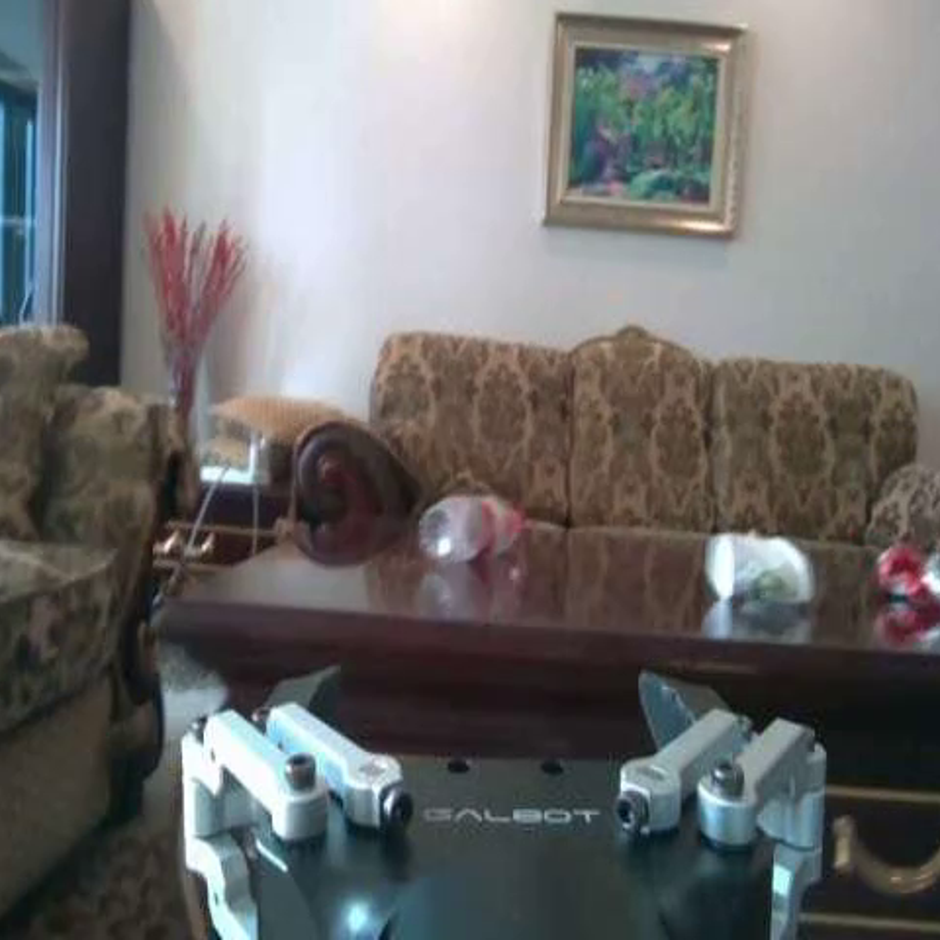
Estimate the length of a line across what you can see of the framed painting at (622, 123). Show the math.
Real size: about 82.1 cm
Opposite edges: (550, 118), (745, 132)
Size in pixels = sqrt((745 - 550)^2 + (132 - 118)^2) = 196 px
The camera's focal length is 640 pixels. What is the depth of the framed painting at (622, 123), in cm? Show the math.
Distance = focal length * real size / size in pixels = 640 * 82.1 / 196 = 268.1 cm
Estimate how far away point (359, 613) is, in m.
0.56
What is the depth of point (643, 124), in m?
2.68
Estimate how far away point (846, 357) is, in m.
2.67
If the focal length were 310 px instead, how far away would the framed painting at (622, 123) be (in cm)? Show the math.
Distance = focal length * real size / size in pixels = 310 * 82.1 / 196 = 129.9 cm
